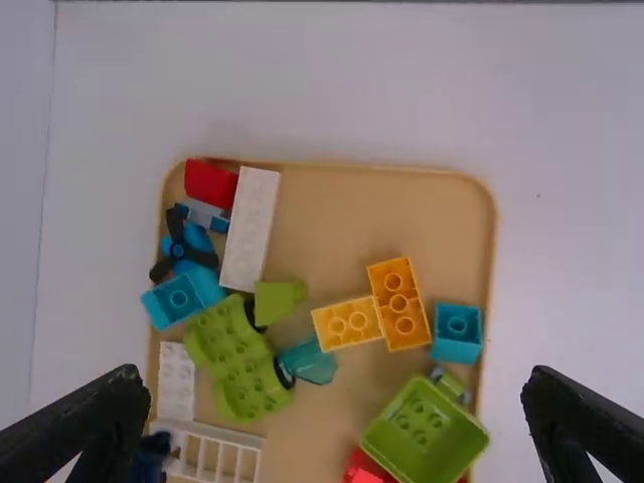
Prompt: Give the straight-line distance between the long white block at (250, 230) and the tool tip. (Unit: meters) Roughly is fine. Answer in JSON.
Response: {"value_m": 0.23}

Prompt: What's the horizontal offset of the small teal block at (458, 332) from the tool tip in this view? (Unit: meters) Roughly is fine. Answer in JSON. Use signs: + is right.
Response: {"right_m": 0.09}

Prompt: How far does the small teal block at (458, 332) lie from the point of view of this shot? (Unit: meters) Roughly is fine. Answer in JSON.
Response: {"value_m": 0.28}

